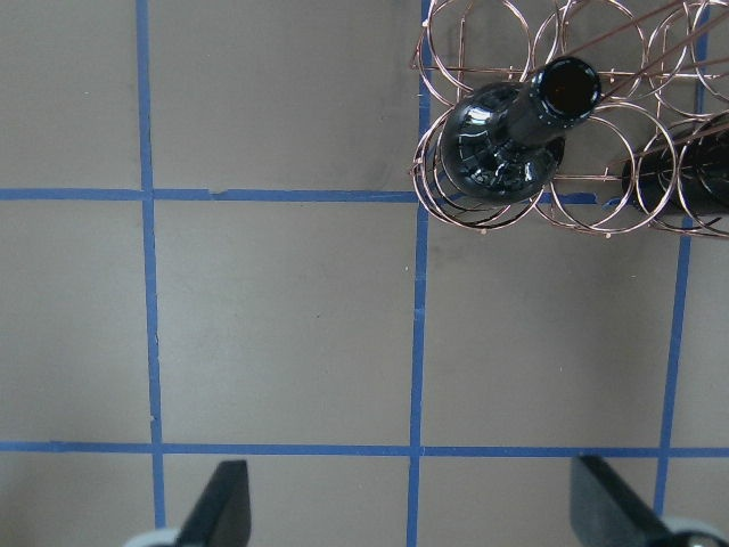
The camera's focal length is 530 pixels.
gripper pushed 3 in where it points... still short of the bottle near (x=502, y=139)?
yep
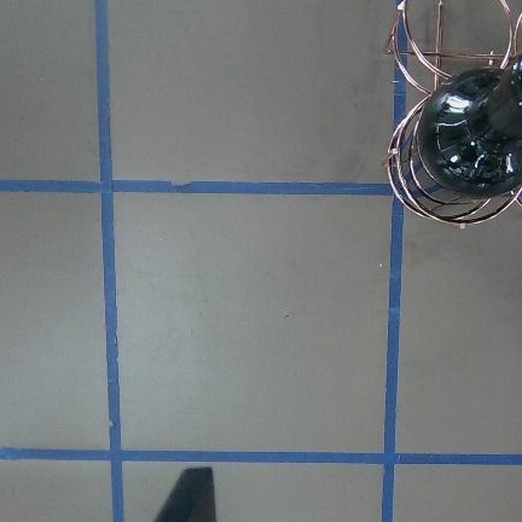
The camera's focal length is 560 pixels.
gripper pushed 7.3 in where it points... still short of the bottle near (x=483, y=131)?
nope
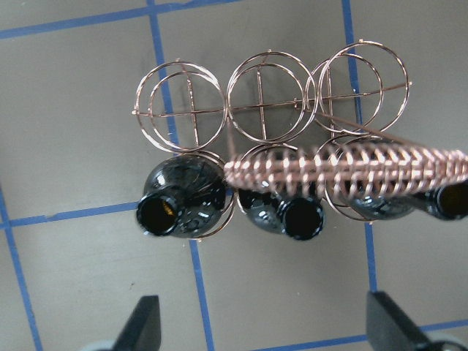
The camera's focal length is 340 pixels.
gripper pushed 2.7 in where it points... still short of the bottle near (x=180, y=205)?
nope
